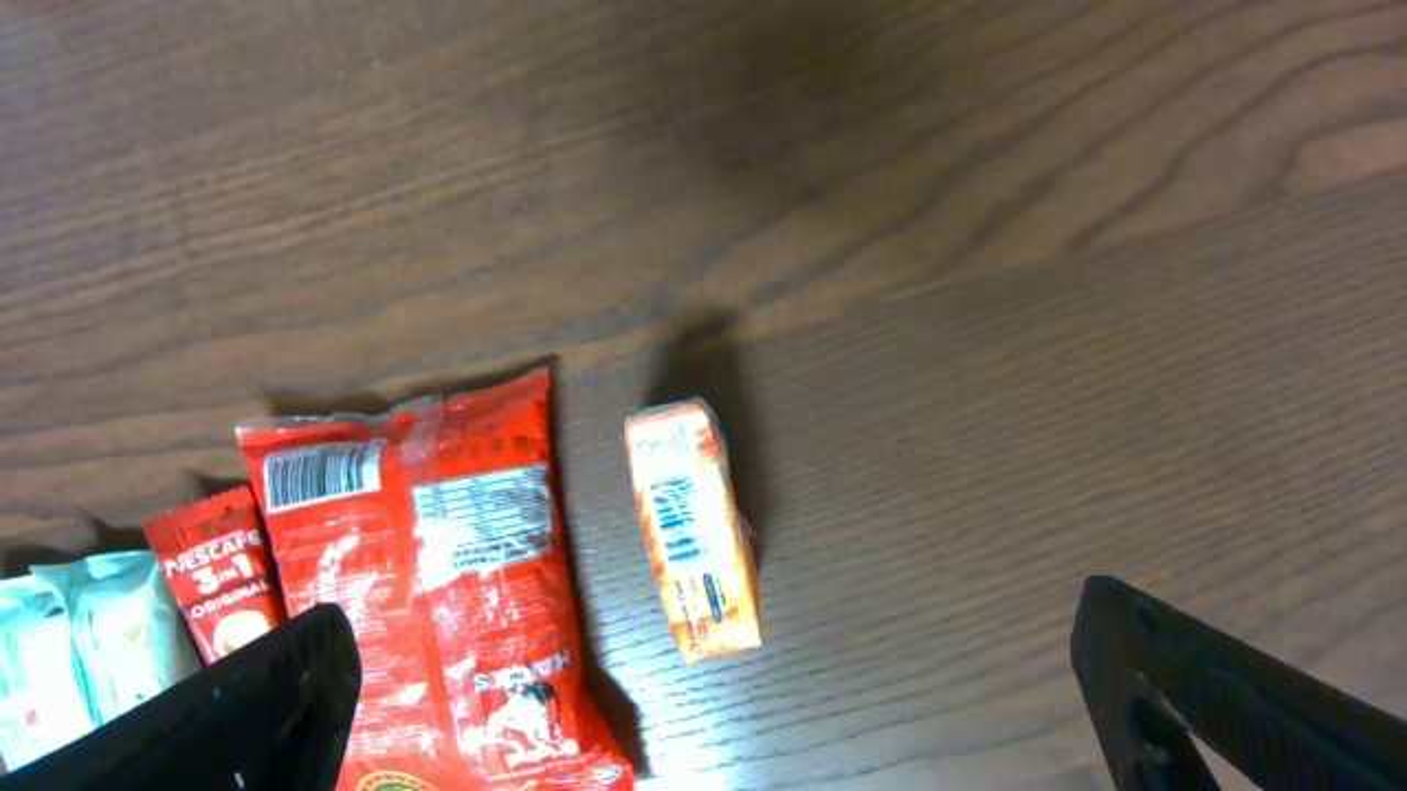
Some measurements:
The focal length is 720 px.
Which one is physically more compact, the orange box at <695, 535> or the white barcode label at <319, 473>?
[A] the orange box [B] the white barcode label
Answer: [B]
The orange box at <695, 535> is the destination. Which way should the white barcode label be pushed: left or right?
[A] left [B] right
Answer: [B]
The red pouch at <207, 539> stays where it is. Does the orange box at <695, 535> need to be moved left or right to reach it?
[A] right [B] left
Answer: [B]
